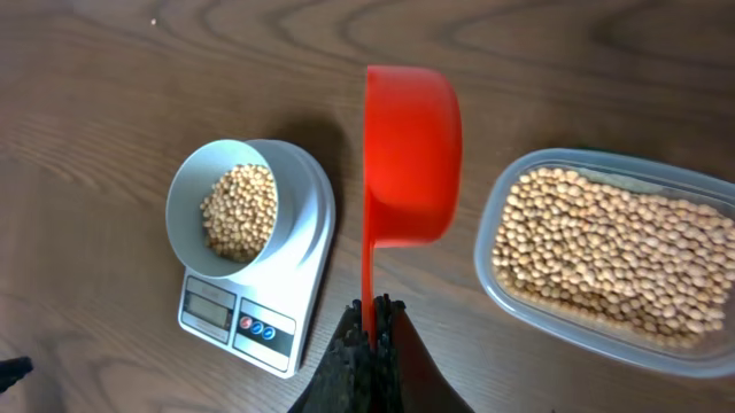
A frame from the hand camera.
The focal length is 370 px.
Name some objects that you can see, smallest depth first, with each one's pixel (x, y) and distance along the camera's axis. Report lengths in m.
- clear plastic container: [714, 356]; 0.210 m
- white bowl: [193, 181]; 0.348 m
- white digital kitchen scale: [263, 324]; 0.364 m

